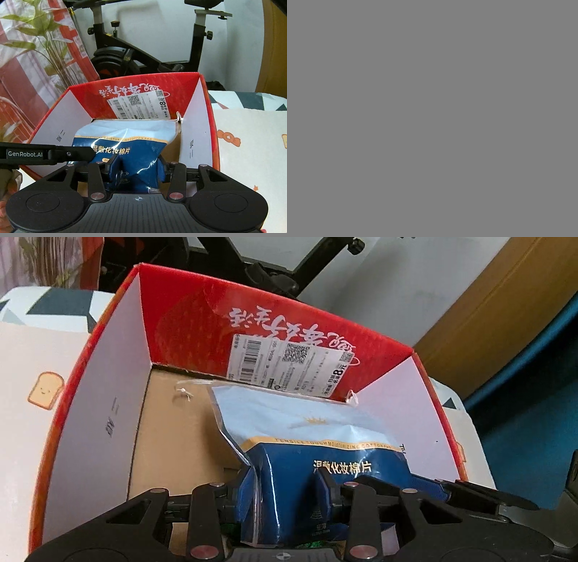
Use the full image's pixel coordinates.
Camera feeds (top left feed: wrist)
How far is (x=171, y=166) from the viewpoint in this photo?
0.10 m

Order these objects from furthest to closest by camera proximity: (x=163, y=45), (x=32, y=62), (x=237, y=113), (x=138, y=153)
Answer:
(x=163, y=45)
(x=32, y=62)
(x=237, y=113)
(x=138, y=153)

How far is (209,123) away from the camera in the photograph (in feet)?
0.43

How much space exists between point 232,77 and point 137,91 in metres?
0.86

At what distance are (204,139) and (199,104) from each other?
2.56 inches

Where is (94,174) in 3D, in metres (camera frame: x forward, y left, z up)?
(0.082, 0.029, -0.033)

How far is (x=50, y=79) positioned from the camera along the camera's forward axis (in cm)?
48.6

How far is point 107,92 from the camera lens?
0.27m

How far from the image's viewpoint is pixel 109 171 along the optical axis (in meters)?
0.10

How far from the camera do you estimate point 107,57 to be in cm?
75.2

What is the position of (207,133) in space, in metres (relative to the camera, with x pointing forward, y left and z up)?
(0.131, -0.076, -0.010)

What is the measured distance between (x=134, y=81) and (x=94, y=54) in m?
0.70

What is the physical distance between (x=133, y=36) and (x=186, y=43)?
1.295 feet

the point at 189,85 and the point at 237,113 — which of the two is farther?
the point at 237,113

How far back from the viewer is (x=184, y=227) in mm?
39

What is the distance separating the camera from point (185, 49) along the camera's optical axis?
2.703ft

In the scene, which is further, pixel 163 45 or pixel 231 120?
pixel 163 45
